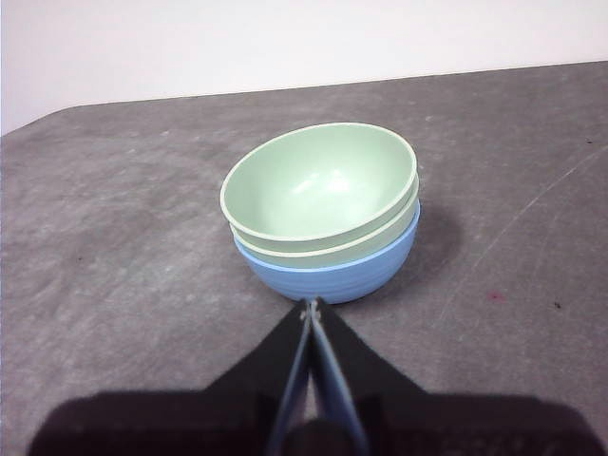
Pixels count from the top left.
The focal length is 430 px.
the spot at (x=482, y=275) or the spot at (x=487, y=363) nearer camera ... The spot at (x=487, y=363)
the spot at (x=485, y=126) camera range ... 50.8 centimetres
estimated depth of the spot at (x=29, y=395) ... 28.5 centimetres
